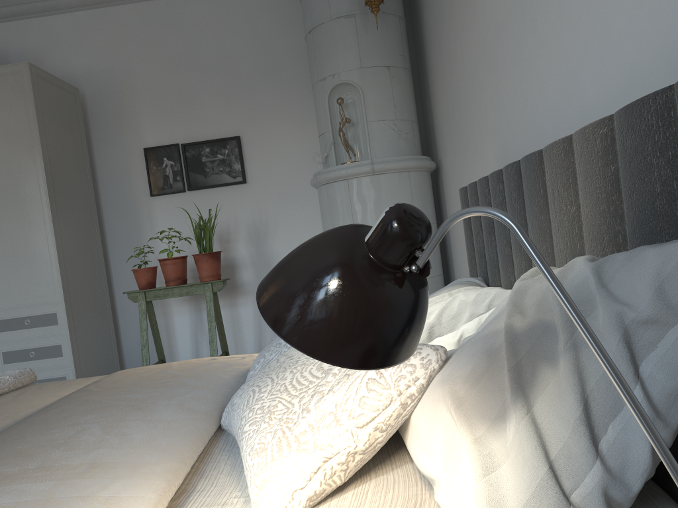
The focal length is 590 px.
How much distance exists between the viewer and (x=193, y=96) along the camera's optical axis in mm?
4105

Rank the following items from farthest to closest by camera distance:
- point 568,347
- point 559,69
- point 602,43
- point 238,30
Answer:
point 238,30, point 559,69, point 602,43, point 568,347

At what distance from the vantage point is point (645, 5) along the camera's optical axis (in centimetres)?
105

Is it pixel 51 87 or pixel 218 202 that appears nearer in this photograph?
pixel 51 87

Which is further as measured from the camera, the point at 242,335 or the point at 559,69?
the point at 242,335

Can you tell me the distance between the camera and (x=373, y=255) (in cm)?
48

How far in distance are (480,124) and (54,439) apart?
6.39ft

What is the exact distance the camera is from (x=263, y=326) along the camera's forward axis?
13.6 ft

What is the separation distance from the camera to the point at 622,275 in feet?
2.28

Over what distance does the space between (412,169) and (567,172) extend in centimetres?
231

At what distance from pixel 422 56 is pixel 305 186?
1155mm

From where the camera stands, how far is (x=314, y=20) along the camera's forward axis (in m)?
3.44

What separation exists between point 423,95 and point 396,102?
2.05ft

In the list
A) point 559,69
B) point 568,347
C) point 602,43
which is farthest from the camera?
point 559,69

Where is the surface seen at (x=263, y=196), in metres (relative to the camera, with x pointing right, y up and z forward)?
(-0.53, 0.48, 4.12)

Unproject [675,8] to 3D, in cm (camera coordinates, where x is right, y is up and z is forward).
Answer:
(55, 42, 96)

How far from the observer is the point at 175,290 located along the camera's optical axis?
3656mm

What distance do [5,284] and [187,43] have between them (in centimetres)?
199

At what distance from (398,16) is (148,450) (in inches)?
121

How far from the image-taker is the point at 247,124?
4099 millimetres

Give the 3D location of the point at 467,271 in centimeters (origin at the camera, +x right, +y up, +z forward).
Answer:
(69, -4, 317)

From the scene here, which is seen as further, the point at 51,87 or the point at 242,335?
the point at 242,335

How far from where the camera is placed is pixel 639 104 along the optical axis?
30.9 inches
